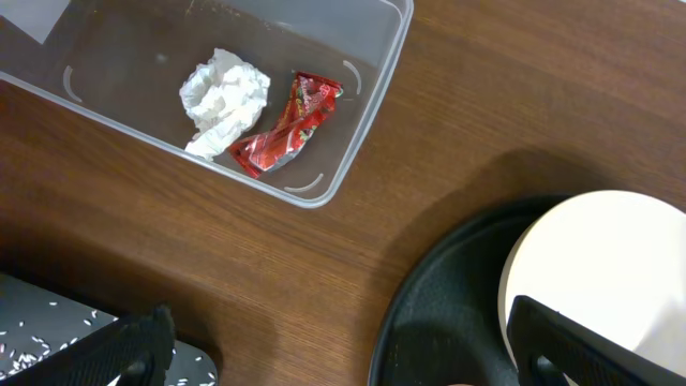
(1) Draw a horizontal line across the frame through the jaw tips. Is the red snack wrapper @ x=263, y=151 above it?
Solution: yes
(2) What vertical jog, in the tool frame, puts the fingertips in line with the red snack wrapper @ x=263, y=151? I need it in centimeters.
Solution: down 2.7 cm
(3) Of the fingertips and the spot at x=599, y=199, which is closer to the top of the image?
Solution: the spot at x=599, y=199
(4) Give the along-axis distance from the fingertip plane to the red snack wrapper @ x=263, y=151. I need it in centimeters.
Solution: 21.2 cm
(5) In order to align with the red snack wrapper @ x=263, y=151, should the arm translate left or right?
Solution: left
